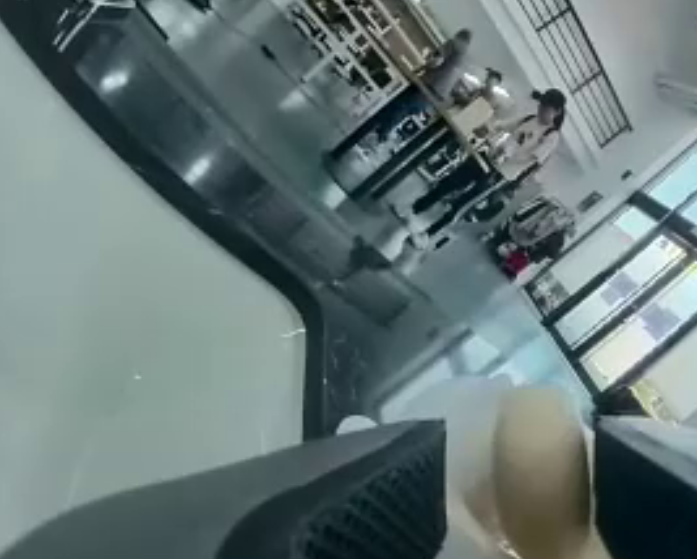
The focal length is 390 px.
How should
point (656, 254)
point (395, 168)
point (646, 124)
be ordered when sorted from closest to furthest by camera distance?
point (395, 168)
point (656, 254)
point (646, 124)

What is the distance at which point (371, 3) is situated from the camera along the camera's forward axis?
5573 mm

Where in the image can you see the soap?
(539,484)

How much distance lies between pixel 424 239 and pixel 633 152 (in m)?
5.09

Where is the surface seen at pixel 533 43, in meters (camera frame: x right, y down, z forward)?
(2.490, -3.544, 4.737)

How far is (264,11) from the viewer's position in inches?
155.50

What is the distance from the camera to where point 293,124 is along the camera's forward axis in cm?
250.2

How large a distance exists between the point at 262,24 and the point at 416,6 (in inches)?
146.74

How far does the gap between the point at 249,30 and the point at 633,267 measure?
555.4cm

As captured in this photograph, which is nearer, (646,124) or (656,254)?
(656,254)

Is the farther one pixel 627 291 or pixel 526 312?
pixel 526 312

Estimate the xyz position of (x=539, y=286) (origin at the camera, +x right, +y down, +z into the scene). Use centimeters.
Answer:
(303.8, 16.7, 593.5)

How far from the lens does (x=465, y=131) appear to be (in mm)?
2192

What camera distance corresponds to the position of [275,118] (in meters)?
2.29

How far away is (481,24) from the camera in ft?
16.55

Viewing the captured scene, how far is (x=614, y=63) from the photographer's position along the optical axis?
492.4 centimetres

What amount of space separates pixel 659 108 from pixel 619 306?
4.02 metres

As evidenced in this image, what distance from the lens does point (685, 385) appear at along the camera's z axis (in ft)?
11.25
